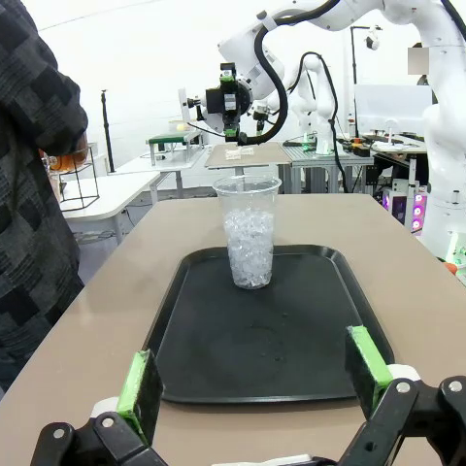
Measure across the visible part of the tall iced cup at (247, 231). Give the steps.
Physical size ≈ 16.0 cm
Opposite edges: (247, 176), (247, 288)
Size in the image = 288 - 176 = 112 px
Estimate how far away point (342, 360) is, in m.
0.35
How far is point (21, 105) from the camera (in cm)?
41.5
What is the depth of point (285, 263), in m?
0.56
